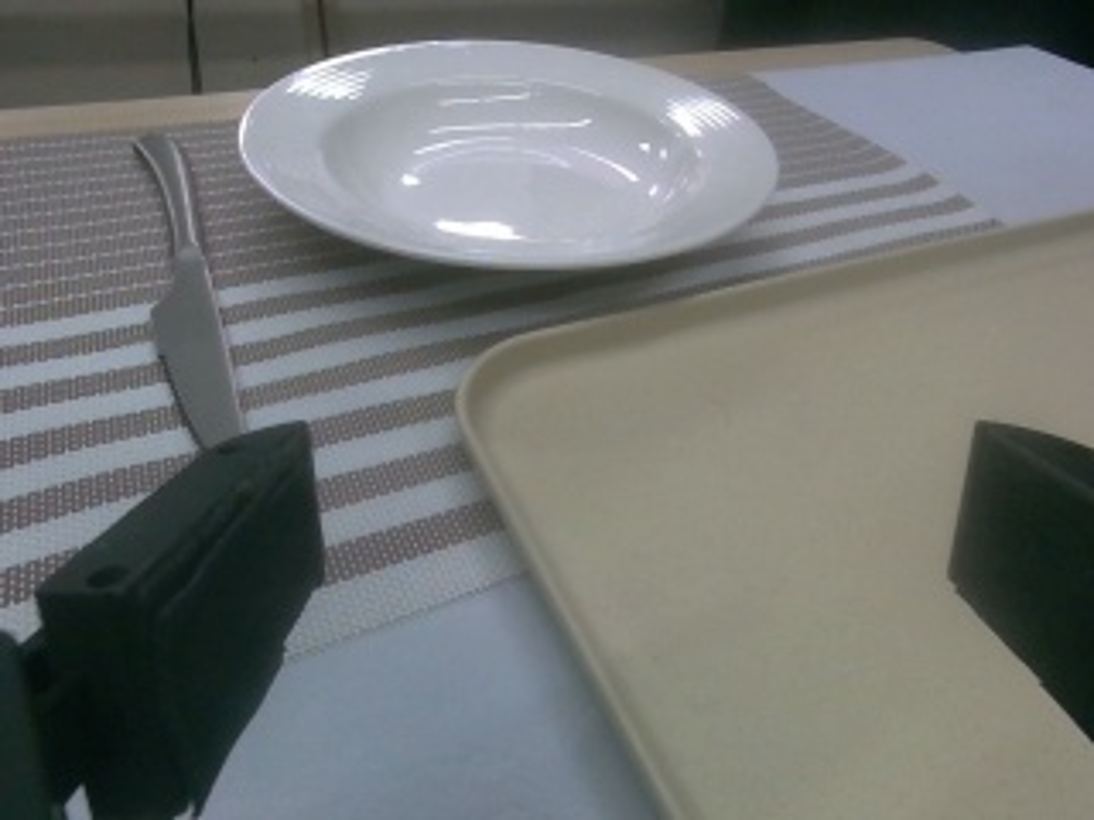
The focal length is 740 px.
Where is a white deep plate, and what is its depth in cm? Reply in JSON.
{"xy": [511, 145], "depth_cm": 34.9}
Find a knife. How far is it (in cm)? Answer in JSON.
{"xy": [193, 322], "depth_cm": 24.0}
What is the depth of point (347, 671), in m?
0.163
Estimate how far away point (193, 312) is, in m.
0.244
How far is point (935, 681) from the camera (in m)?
0.174
